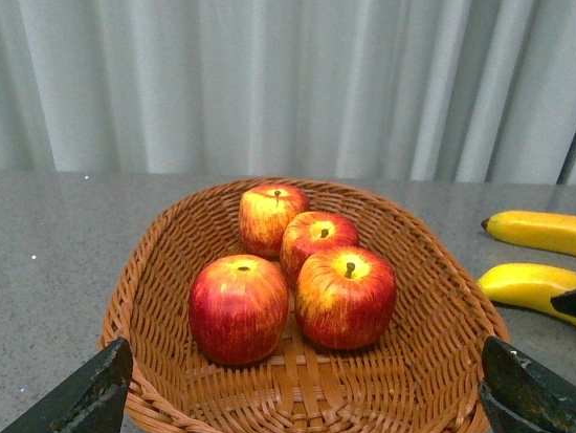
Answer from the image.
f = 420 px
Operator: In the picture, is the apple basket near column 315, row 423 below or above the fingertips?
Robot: The apple basket near column 315, row 423 appears below the fingertips in the picture.
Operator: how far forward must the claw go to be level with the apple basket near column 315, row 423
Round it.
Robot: 3 in ahead.
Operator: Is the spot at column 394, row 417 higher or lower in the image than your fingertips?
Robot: In the image, the spot at column 394, row 417 appears lower than the fingertips.
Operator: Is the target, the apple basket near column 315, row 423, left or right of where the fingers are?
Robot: Should be right.
